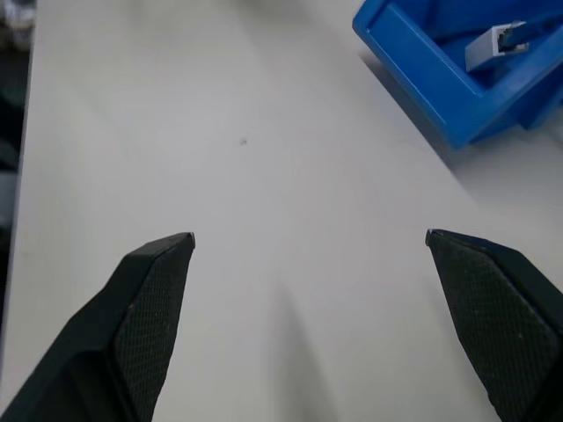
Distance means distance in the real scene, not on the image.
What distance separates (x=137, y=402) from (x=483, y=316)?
73mm

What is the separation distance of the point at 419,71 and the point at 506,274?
0.555 feet

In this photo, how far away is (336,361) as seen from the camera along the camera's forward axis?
17.0cm

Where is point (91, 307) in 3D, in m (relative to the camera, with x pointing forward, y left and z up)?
(0.063, 0.034, -0.017)

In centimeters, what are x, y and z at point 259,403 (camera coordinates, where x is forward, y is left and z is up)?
(16.5, 0.9, -9.0)

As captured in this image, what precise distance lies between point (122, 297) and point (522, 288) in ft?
0.250

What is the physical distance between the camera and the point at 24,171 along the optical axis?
0.850 feet

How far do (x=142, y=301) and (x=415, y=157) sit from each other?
0.656 feet

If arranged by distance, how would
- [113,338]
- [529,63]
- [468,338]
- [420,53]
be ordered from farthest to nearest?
[420,53] → [529,63] → [468,338] → [113,338]

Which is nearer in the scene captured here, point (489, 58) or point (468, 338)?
point (468, 338)

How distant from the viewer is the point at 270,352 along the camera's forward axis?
175 millimetres

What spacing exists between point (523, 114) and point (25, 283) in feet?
1.023

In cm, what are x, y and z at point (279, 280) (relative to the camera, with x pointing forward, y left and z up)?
(19.1, -0.1, -3.6)

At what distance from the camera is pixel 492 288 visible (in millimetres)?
73

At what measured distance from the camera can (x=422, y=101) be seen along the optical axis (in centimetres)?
20.1

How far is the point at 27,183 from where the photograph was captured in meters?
0.253

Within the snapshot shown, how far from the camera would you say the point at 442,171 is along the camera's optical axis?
0.702 feet

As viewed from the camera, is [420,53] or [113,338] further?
[420,53]

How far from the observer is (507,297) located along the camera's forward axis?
0.224 ft

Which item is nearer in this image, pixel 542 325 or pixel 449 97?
pixel 542 325

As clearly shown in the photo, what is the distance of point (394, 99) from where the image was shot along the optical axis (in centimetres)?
24.7

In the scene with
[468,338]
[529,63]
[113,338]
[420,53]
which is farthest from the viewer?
[420,53]
